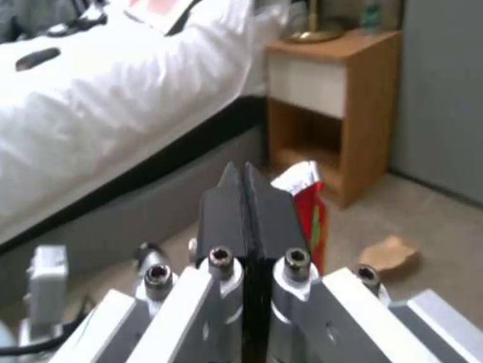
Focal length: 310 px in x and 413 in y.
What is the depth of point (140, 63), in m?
1.01
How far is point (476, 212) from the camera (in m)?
1.03
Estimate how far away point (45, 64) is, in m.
0.95
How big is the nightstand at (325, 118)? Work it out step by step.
Physical size ~ 49.8 cm
Edges: (268, 118), (393, 118)
Size in pixels = 393 - 268 = 125 px
